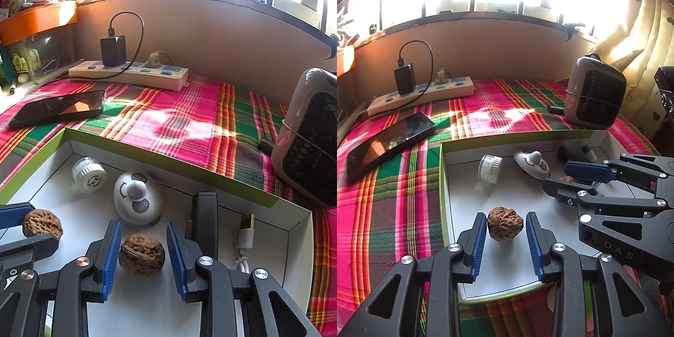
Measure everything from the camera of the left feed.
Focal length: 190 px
**Question:** Tell me how far into the scene the white cap located at (89, 178) sits, measured from the camera. Answer in inches. Digits only.
**Answer:** 5.8

**Question:** For my lab report, what is the width of the white cap located at (89, 178), in inches? Digits only.
**Answer:** 1.0

**Question:** Work out how far the black phone located at (58, 108) is from the camera's viewpoint. Answer in inches. Digits only.
**Answer:** 9.7

**Question:** For this image, determine the depth of the black adapter located at (204, 215). Answer in inches. Digits only.
**Answer:** 4.6

